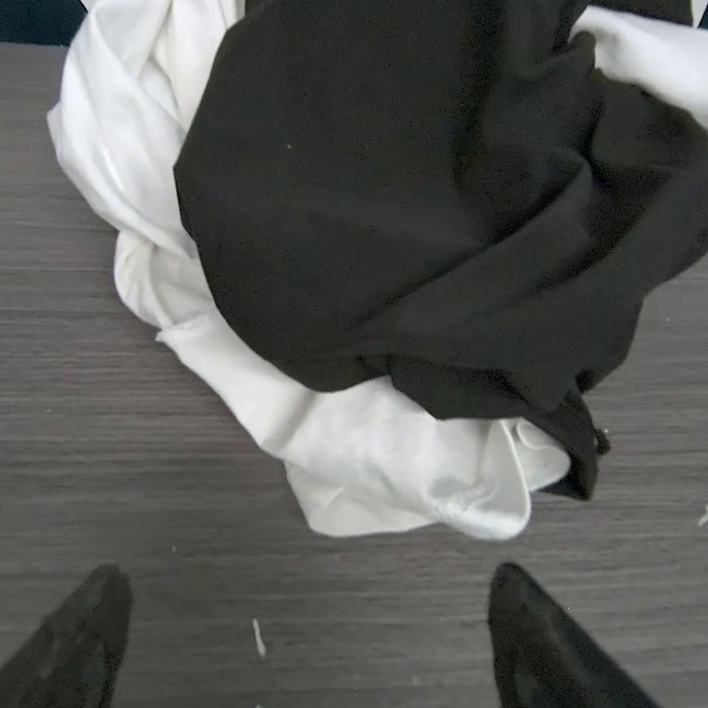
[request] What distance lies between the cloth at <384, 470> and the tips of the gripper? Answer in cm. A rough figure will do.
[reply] 8
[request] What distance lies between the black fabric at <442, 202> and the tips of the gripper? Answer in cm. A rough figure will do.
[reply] 12
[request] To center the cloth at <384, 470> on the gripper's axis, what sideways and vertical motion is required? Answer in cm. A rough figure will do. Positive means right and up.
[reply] 3, -3
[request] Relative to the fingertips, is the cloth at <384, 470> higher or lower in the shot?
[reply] higher
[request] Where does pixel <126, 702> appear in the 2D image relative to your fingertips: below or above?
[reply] below
